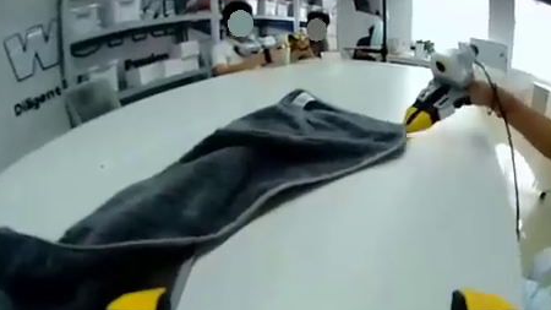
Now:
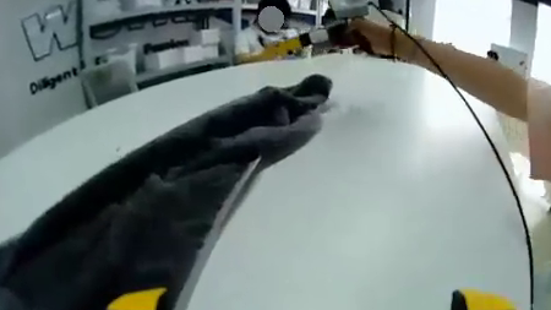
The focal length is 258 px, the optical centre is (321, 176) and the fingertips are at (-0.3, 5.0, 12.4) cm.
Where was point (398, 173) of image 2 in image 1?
[395, 178]
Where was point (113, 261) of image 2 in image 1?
[111, 271]
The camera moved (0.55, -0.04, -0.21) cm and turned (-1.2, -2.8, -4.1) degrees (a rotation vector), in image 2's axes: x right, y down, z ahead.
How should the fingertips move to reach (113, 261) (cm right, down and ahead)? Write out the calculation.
Same point in image 1: (111, 271)
Lens distortion: too large to triangulate
Depth by eye ≈ 15.8 cm
Right of the camera ≈ -17.9 cm
Down from the camera ≈ 7.2 cm
From the fingertips = (right, down, depth) − fingertips = (-17.9, 7.2, 15.8) − (-0.3, 5.0, 12.4) = (-17.6, 2.2, 3.4) cm
Would the fingertips close on that exact spot? no
